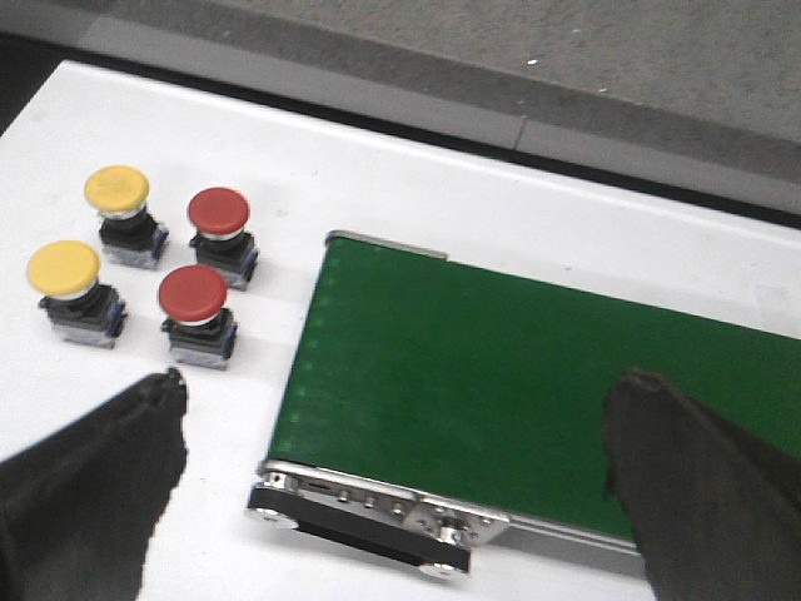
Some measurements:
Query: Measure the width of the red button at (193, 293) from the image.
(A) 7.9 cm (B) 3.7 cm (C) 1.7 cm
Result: B
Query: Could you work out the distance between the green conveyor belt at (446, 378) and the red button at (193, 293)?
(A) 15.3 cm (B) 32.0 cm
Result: A
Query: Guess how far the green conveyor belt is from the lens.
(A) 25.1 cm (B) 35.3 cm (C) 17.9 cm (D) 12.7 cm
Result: B
